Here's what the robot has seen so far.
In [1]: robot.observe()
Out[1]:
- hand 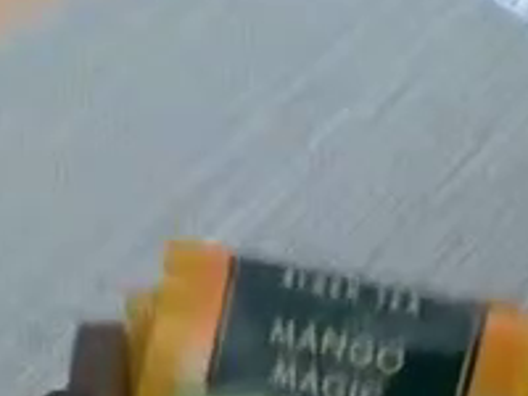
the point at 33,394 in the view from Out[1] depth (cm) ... 20.5
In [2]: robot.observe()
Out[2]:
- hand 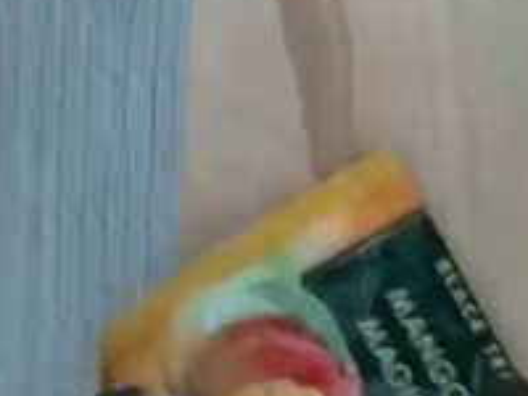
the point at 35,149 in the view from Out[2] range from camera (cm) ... 14.9
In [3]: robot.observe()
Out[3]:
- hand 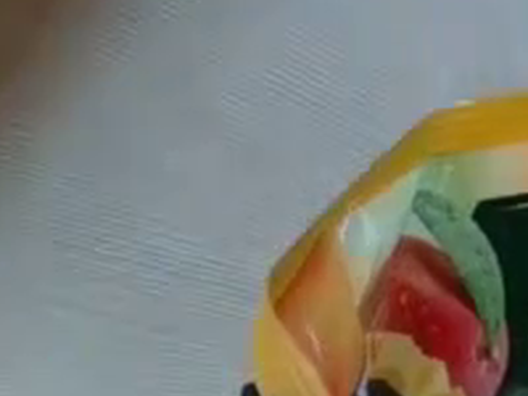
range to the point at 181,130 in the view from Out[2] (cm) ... 14.6
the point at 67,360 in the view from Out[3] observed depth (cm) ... 15.4
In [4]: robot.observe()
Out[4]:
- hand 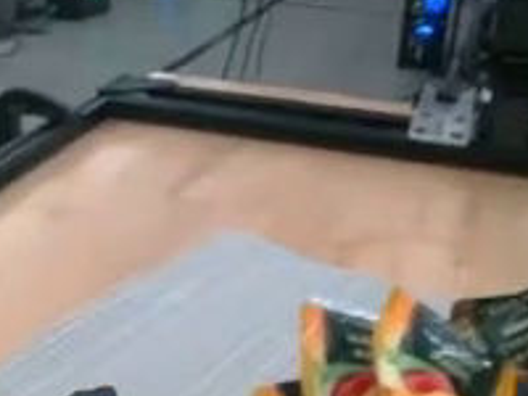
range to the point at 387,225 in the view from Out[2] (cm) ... 13.9
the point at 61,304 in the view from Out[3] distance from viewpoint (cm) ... 15.3
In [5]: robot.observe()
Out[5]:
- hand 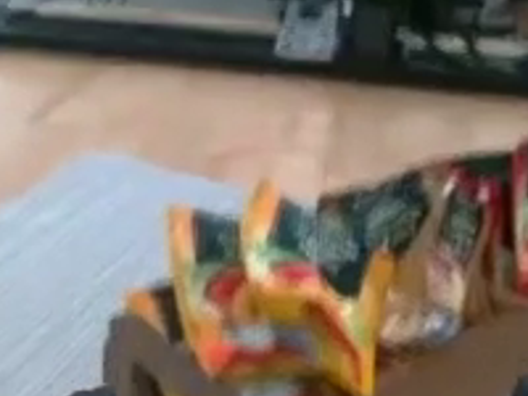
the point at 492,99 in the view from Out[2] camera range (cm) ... 14.1
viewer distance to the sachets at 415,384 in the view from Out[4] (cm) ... 30.8
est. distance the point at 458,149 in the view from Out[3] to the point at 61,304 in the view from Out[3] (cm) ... 7.8
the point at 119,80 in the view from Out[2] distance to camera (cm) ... 14.7
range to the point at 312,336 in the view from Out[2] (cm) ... 13.5
